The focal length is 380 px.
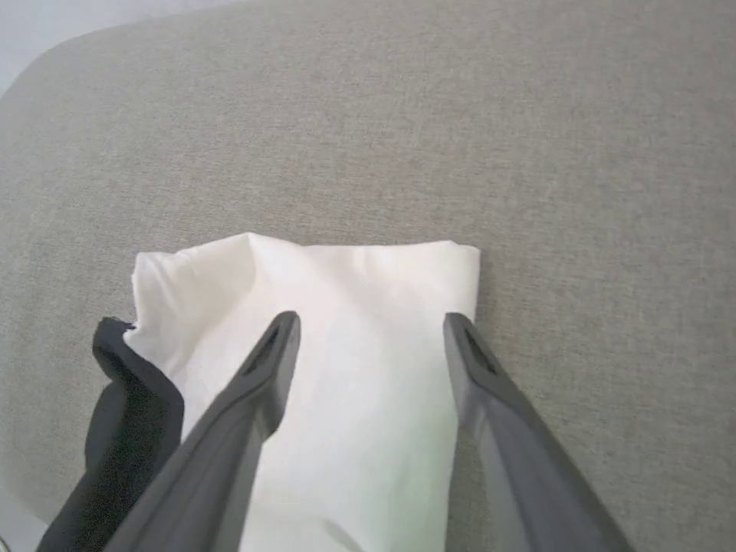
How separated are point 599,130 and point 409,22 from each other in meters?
0.164

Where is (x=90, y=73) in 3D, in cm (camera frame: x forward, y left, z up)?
(40.2, 30.2, 22.1)

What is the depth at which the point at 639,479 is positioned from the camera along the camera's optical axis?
14.3 cm

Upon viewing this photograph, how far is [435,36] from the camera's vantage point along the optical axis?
0.261m

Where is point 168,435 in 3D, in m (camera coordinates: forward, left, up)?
(0.186, 0.099, -0.079)

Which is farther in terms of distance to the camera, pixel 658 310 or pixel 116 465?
pixel 116 465

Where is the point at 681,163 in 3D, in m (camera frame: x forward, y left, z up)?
(0.179, -0.154, 0.055)

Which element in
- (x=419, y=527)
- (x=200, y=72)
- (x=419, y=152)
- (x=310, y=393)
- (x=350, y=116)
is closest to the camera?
(x=419, y=527)

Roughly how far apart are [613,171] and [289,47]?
25.4cm

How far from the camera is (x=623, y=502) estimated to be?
14.2cm

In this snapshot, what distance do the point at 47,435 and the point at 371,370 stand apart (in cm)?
22.9

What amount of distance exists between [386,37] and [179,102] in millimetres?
177

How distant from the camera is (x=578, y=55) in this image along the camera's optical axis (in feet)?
0.727

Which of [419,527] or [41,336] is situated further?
[41,336]

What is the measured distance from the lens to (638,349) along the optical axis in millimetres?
157

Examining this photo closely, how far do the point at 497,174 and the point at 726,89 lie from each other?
128mm

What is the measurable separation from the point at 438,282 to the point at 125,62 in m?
0.422

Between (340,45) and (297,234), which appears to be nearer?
(297,234)

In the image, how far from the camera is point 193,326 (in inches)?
7.46

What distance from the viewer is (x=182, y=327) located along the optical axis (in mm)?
187

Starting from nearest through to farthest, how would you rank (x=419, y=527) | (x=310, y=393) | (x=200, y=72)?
(x=419, y=527)
(x=310, y=393)
(x=200, y=72)

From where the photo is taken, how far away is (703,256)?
162mm

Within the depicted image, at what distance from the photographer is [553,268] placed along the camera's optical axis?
17.7 centimetres
